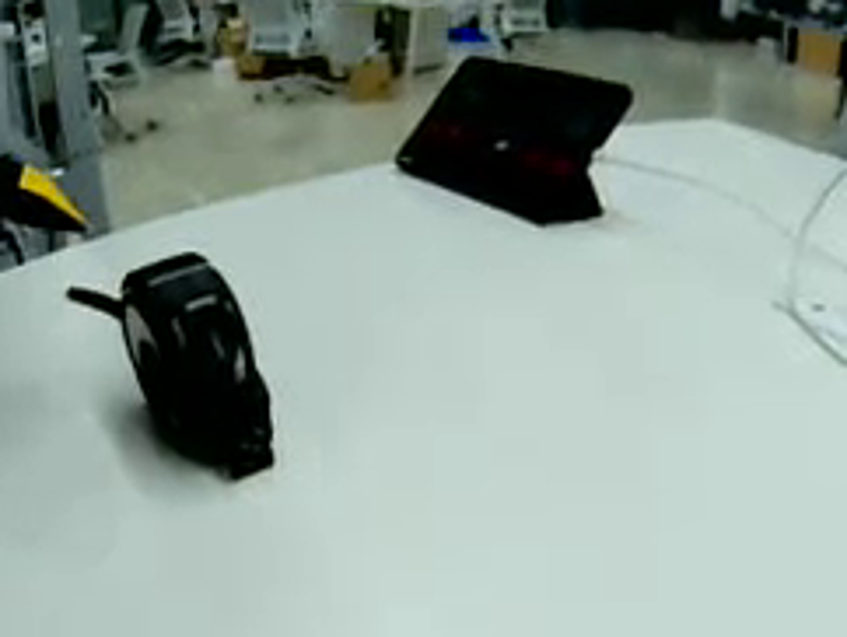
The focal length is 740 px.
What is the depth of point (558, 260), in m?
0.521
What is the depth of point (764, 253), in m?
0.546
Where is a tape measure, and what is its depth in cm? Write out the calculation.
Pixel: (194, 355)
Edges: (136, 271), (264, 468)
Size in pixels = √((264 − 136)² + (468 − 271)²) = 235 px
Actual size ≈ 11.1 cm
Distance = focal length × actual size ÷ size in pixels = 740 × 11.1 ÷ 235 = 35.0 cm
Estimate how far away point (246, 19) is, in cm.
435.7
